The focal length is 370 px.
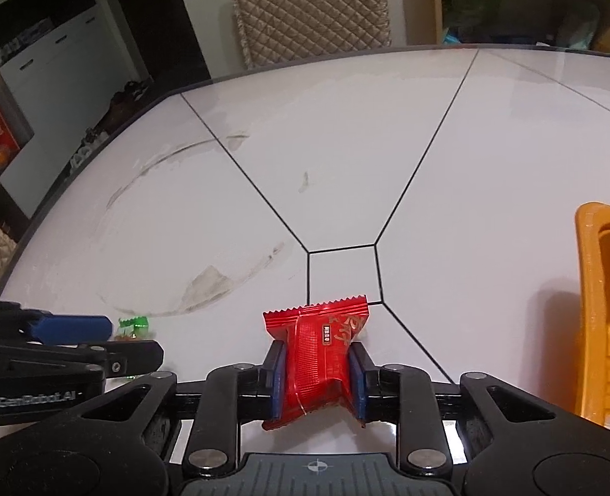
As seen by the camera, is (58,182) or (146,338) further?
(58,182)

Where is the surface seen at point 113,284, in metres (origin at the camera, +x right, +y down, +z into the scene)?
(-0.156, 0.028, 0.275)

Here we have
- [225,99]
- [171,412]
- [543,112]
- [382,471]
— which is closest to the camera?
[382,471]

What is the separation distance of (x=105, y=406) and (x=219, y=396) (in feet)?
0.090

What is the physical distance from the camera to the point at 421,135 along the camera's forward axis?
0.316 m

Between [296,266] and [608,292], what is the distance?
19.6cm

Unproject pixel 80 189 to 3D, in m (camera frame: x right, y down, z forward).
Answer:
(-0.275, -0.073, 0.395)

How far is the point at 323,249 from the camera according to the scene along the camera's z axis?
0.253m

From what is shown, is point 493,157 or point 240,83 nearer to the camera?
point 493,157

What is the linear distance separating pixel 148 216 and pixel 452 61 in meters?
0.402

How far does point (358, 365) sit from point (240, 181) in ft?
0.800

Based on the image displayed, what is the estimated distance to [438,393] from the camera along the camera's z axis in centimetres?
8.5

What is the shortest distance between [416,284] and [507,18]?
1314mm

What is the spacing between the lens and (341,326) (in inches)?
5.81

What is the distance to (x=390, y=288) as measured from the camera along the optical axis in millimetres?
222

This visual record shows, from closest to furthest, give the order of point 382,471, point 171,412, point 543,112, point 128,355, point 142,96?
point 382,471
point 171,412
point 128,355
point 543,112
point 142,96

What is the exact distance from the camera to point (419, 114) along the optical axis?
0.339 metres

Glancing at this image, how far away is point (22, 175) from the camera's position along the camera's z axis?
1631 mm

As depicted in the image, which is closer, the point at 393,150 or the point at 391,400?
the point at 391,400

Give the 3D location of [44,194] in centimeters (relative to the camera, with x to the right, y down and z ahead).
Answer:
(-153.5, -32.8, 180.6)

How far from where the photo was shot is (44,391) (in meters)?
0.108

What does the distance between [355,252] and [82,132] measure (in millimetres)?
2550

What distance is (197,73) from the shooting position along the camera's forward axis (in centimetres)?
256.7
